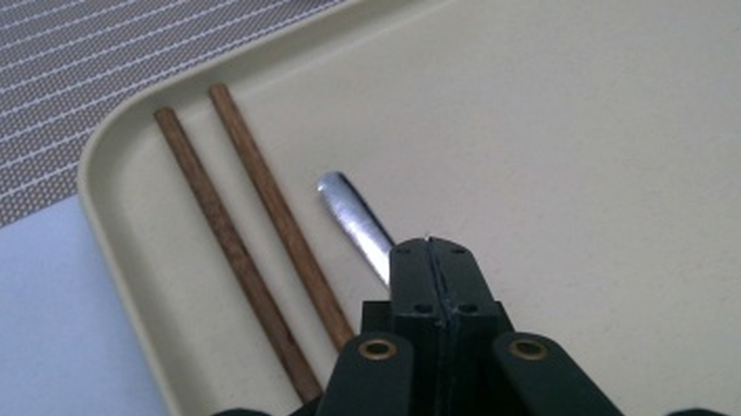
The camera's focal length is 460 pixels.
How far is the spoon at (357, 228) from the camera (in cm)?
14.1
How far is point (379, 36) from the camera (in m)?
0.181
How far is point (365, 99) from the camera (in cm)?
16.6
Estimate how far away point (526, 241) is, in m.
0.140
